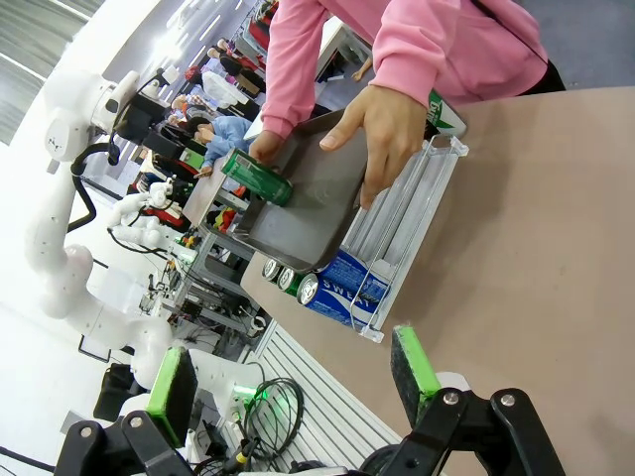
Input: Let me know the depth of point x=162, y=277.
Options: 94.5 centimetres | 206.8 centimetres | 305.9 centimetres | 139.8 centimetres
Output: 305.9 centimetres
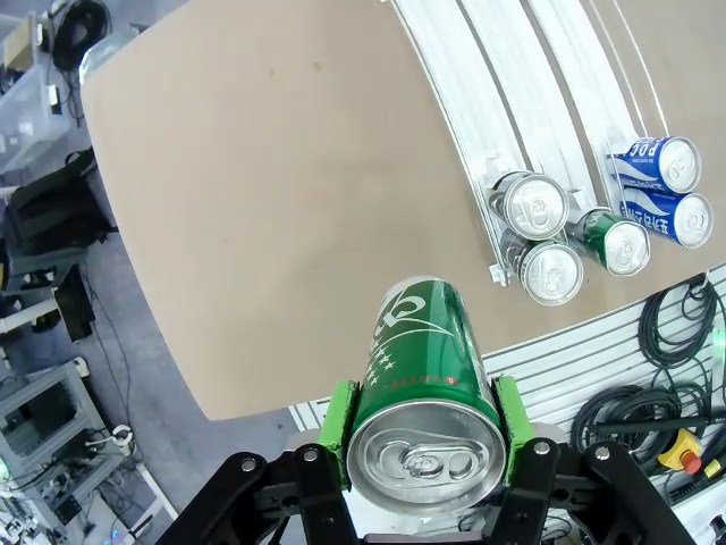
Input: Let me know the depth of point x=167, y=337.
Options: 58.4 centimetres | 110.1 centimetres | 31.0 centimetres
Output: 58.4 centimetres
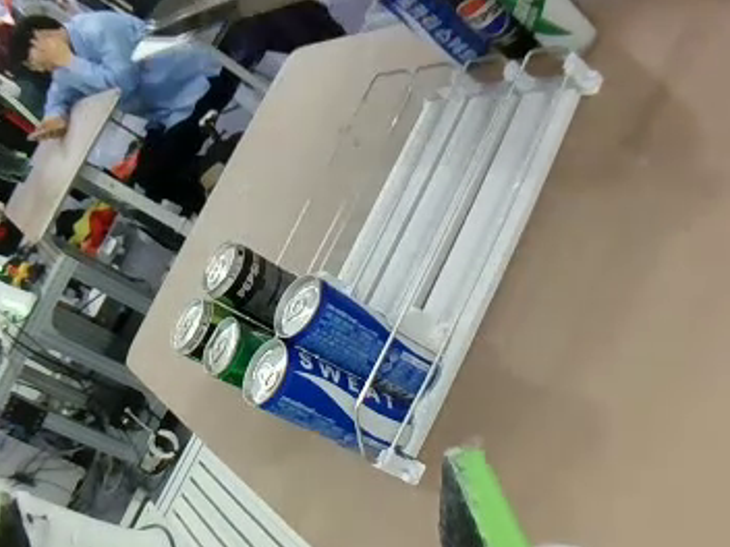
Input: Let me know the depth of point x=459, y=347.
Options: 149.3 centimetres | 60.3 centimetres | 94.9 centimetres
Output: 60.3 centimetres
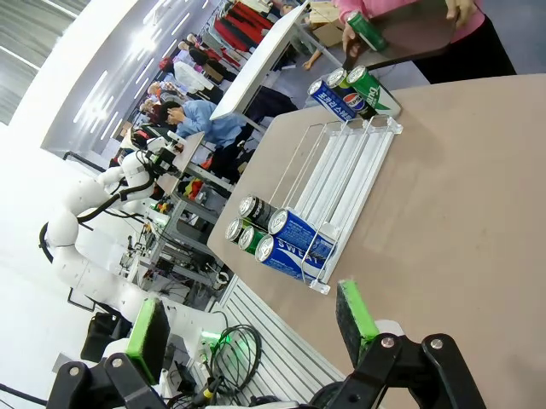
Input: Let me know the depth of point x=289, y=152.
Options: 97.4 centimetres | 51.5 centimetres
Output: 97.4 centimetres
